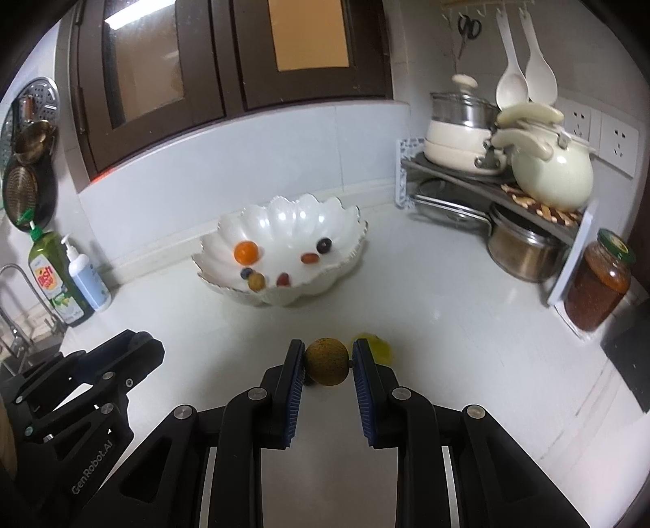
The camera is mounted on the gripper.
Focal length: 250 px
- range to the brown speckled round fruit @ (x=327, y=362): 10.8 centimetres
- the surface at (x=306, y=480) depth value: 17.8 centimetres
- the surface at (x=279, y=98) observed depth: 43.1 centimetres
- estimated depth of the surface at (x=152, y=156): 35.4 centimetres
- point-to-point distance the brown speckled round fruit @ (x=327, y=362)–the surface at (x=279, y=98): 54.6 centimetres
